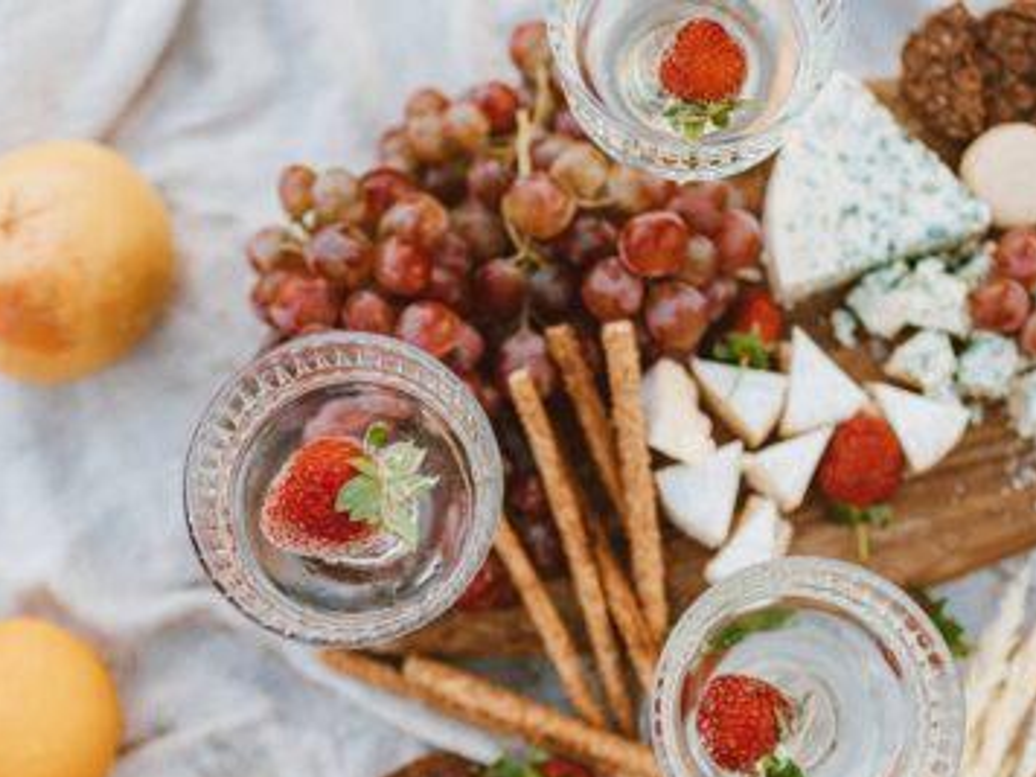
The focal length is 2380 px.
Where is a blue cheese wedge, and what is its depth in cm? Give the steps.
Pixel: (859, 196)
Edges: (766, 231), (947, 167)
Size in pixels = sqrt((947 - 766)^2 + (231 - 167)^2) = 192 px
Physical size ≈ 6.3 cm
Distance from the camera = focal length * physical size / size in pixels = 2380 * 6.3 / 192 = 78.1 cm
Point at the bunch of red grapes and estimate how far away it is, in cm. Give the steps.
Pixel: (504, 254)
Edges: (254, 237), (760, 272)
Size in pixels = sqrt((760 - 254)^2 + (272 - 237)^2) = 507 px
Physical size ≈ 16.4 cm
Distance from the camera = focal length * physical size / size in pixels = 2380 * 16.4 / 507 = 77.0 cm
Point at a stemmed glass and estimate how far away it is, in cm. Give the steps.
Pixel: (344, 411)
Edges: (237, 606), (449, 371)
Size in pixels = sqrt((449 - 237)^2 + (606 - 371)^2) = 316 px
Physical size ≈ 9.6 cm
Distance from the camera = focal length * physical size / size in pixels = 2380 * 9.6 / 316 = 72.3 cm
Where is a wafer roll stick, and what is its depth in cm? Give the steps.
Pixel: (574, 542)
Edges: (522, 371), (630, 731)
Size in pixels = sqrt((630 - 522)^2 + (731 - 371)^2) = 376 px
Physical size ≈ 12.2 cm
Distance from the camera = focal length * physical size / size in pixels = 2380 * 12.2 / 376 = 77.2 cm
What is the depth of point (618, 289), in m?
0.76
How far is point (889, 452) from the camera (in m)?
0.77
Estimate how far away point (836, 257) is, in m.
0.78
